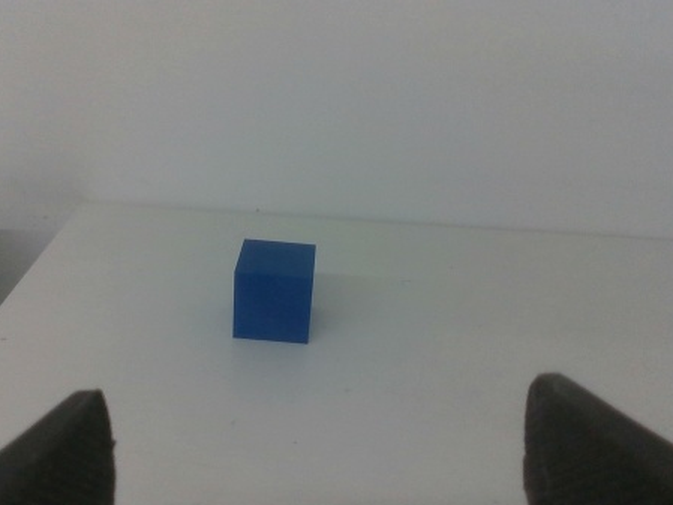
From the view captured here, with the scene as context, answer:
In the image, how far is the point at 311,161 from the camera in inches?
24.49

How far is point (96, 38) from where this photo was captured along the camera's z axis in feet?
1.87

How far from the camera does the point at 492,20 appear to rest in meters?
0.57

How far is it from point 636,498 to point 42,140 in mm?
620

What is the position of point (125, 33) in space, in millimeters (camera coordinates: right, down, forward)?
(-178, -185, 568)

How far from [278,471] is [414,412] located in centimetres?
9.4

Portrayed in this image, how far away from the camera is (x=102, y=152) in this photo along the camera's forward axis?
0.61 m

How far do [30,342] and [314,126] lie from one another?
302 mm

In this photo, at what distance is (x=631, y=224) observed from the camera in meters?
0.65

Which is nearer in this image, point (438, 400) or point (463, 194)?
point (438, 400)

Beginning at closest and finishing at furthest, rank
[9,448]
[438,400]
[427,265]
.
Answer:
[9,448], [438,400], [427,265]

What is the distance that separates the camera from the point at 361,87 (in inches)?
23.30

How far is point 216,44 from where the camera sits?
57.3 centimetres

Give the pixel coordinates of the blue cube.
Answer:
(275,289)

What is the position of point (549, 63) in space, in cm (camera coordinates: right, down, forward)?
(17.9, -15.9, 58.5)

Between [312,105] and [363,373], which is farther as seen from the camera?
[312,105]

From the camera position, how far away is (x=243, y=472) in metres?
0.35

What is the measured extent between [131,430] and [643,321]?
0.38 metres
